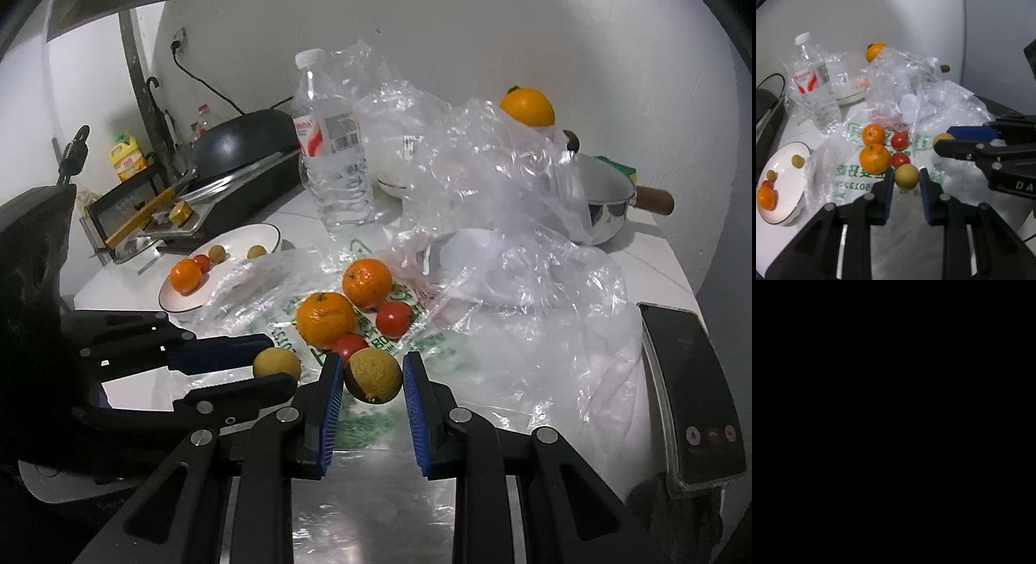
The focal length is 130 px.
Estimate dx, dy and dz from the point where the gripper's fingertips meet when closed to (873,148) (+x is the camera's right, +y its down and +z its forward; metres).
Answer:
(-0.040, -0.023, 0.049)

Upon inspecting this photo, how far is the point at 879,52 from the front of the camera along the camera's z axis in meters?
0.221

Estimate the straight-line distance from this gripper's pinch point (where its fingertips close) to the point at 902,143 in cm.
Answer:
8.4

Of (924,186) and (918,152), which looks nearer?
(924,186)

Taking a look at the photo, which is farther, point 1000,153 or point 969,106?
point 969,106

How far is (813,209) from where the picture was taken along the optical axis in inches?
4.90

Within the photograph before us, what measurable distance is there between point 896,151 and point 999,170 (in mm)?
170

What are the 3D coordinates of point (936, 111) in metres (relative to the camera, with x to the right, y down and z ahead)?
(0.076, -0.054, 0.239)

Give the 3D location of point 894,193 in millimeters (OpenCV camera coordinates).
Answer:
(-3, 72, 168)

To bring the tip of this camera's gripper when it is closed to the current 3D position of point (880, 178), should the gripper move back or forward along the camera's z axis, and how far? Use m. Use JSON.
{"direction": "forward", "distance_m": 0.057}

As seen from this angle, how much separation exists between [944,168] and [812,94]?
26.5 cm

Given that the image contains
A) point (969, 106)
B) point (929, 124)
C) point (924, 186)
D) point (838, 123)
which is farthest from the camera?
point (838, 123)

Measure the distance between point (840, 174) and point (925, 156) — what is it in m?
0.141

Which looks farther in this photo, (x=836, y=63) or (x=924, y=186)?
(x=836, y=63)

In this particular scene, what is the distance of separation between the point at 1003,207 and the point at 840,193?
0.234 metres

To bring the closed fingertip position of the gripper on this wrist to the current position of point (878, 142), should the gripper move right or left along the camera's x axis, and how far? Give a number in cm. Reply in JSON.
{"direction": "left", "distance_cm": 3.8}

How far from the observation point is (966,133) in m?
0.131

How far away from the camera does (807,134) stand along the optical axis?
0.293 metres

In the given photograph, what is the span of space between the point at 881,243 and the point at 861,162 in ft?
0.361

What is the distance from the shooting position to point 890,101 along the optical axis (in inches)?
9.32

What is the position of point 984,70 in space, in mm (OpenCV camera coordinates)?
(346, -277, 381)

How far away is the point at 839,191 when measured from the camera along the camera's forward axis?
0.175 metres

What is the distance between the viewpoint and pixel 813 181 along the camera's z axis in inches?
5.70

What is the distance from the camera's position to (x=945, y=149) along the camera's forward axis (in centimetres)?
12.0

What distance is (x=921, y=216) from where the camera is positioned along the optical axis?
13.9 cm

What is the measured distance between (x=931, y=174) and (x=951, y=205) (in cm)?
11.6

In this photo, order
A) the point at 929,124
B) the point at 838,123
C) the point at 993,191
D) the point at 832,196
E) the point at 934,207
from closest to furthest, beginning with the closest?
the point at 934,207, the point at 993,191, the point at 832,196, the point at 929,124, the point at 838,123
